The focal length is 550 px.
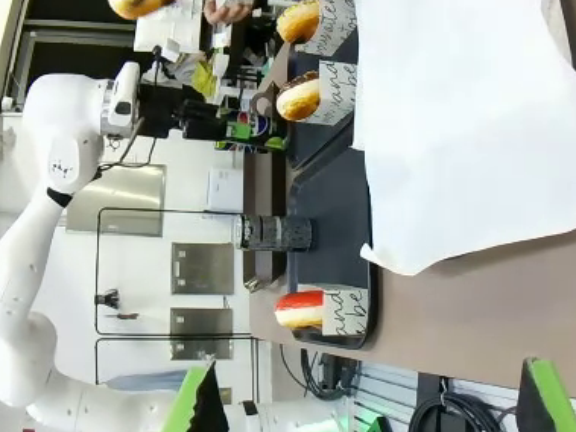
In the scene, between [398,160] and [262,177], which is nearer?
[398,160]

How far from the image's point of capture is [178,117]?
28.71 inches

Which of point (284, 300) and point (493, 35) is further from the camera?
point (284, 300)

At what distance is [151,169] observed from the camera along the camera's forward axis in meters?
4.08

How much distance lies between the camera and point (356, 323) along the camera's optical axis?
23.54 inches

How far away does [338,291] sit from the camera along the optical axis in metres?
0.61

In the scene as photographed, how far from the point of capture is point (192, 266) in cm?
404.7

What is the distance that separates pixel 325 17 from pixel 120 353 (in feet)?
11.90

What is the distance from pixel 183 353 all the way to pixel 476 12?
385.0 centimetres

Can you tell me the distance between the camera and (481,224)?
355mm

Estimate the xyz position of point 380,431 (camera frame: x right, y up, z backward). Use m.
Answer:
(0.144, -0.346, -0.836)

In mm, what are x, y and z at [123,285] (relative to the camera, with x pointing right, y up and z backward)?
(-1200, -497, -3907)

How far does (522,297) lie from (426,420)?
1.408 ft

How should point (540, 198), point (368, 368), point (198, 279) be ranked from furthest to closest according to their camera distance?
point (198, 279) → point (368, 368) → point (540, 198)

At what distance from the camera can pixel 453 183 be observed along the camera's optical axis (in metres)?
0.40

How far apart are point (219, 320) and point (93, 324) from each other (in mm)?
933

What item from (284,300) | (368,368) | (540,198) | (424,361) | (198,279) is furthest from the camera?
(198,279)

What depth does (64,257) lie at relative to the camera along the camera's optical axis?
151.56 inches

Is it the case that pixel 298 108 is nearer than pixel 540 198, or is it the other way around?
pixel 540 198

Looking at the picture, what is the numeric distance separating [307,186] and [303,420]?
476 mm

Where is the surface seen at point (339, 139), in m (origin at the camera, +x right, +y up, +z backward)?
(0.066, 0.099, -0.706)

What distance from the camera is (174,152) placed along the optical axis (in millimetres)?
4132

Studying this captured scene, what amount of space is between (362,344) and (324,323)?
0.175ft
